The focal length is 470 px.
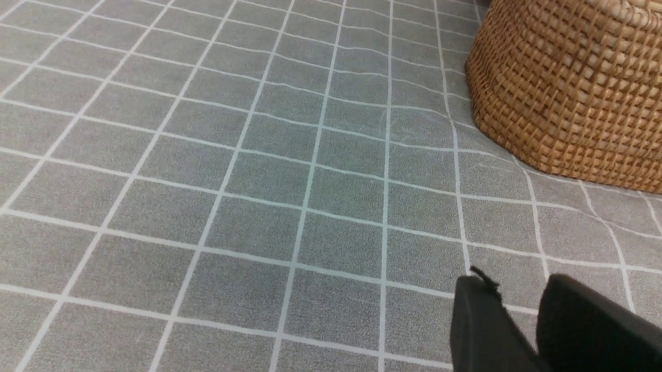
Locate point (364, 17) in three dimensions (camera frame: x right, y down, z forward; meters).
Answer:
(0.031, -0.183, 0.491)

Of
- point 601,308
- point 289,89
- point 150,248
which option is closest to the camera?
point 601,308

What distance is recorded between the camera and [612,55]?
288 millimetres

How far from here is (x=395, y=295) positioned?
25.7cm

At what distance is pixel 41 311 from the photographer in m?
0.22

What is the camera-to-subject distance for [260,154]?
317mm

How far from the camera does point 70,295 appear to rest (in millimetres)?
224

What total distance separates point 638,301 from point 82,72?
0.40 meters

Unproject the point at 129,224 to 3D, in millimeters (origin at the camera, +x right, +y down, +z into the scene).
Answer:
(-113, 18, 258)

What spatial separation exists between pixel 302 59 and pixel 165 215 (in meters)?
0.21

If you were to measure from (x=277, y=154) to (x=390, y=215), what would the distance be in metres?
0.09

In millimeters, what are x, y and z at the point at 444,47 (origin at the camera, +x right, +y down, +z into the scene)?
(112, -148, 478)

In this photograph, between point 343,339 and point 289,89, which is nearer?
point 343,339

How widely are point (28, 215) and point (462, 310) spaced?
0.795 ft

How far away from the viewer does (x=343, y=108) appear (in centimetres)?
37.0

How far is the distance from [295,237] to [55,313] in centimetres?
12.4

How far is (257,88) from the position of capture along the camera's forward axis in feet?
1.21

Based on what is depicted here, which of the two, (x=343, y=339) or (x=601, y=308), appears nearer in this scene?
(x=601, y=308)

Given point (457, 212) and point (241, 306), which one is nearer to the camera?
point (241, 306)

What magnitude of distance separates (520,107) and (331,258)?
0.18 metres

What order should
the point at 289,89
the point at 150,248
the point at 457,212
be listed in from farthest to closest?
the point at 289,89, the point at 457,212, the point at 150,248

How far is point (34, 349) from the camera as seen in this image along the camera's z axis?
204 millimetres

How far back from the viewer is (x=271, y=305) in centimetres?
24.0
